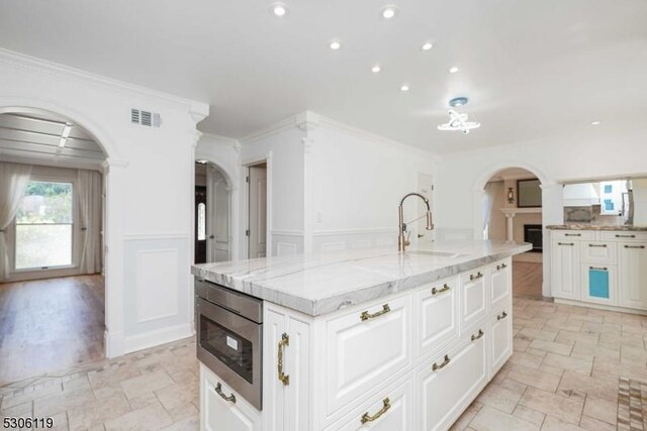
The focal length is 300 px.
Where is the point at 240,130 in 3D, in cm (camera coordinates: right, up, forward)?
(-119, 121, 432)

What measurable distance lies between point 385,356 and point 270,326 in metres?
0.50

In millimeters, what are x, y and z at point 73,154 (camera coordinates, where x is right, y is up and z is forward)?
(-4608, 1117, 5578)

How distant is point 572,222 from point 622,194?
2.34 ft

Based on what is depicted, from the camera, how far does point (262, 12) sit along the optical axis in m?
1.91

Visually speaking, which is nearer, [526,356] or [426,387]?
[426,387]

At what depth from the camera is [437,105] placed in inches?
136

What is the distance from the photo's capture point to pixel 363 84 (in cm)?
290

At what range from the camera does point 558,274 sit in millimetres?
4473

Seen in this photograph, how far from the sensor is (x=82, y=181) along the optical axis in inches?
263

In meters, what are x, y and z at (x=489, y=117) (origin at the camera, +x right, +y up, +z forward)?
(2.12, 1.25, 3.86)

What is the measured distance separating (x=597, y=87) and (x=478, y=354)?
9.45ft

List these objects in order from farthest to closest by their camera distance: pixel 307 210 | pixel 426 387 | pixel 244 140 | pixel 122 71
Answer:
pixel 244 140, pixel 307 210, pixel 122 71, pixel 426 387

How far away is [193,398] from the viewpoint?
211cm

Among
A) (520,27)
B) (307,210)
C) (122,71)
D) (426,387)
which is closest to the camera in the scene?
(426,387)

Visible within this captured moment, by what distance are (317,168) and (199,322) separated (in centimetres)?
265

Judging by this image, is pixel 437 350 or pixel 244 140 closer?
pixel 437 350

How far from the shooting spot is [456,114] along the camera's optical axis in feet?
10.6

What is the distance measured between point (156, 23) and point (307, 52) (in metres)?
1.05

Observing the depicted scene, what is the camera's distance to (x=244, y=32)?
212 cm

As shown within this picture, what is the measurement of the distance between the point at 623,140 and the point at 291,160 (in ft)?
15.1

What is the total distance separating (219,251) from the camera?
5148 mm

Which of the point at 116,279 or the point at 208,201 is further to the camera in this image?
the point at 208,201
